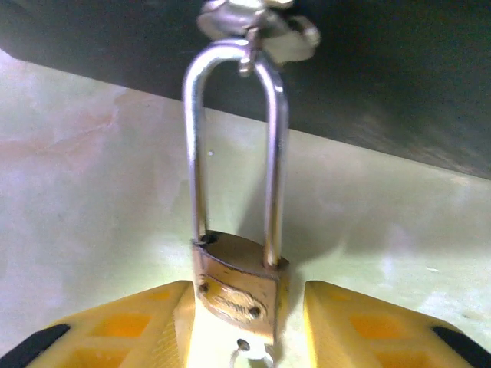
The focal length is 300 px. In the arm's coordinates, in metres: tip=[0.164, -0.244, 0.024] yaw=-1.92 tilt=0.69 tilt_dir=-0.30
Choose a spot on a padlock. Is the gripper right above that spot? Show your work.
Padlock: pixel (239, 290)
Going straight down, the gripper lands at: (248, 277)
Error right in the picture: about -0.002 m
Error up in the picture: about -0.002 m
Picture right, in the arm's axes = (cos(yaw), sin(yaw)) = (cos(-1.92), sin(-1.92)) = (-0.342, -0.940)
Picture up, in the arm's axes = (-sin(yaw), cos(yaw)) = (0.940, -0.342)
Move = error right * picture right + error up * picture up = -0.002 * (-0.342, -0.940) + (-0.002) * (0.940, -0.342) = (-0.001, 0.003) m
Target = tip + move = (0.164, -0.244) + (-0.001, 0.003) = (0.163, -0.241) m
Distance to move = sqrt((-0.001)^2 + 0.003^2) = 0.003 m
Lined up (within 0.02 m)? 0.003 < 0.02, so yes
